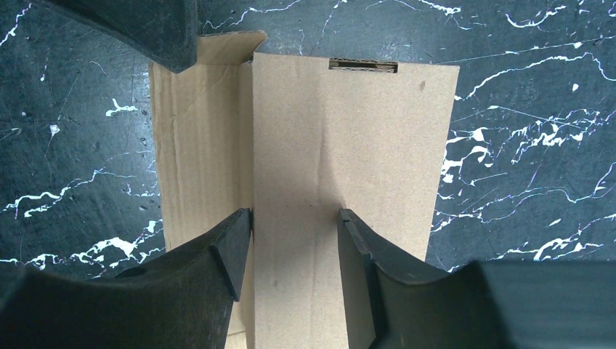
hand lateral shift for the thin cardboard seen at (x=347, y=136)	right by 2.5 cm
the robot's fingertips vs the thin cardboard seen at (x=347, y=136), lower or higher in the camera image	lower
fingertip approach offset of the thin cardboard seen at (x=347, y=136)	1.9 cm
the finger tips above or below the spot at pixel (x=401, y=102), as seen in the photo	below
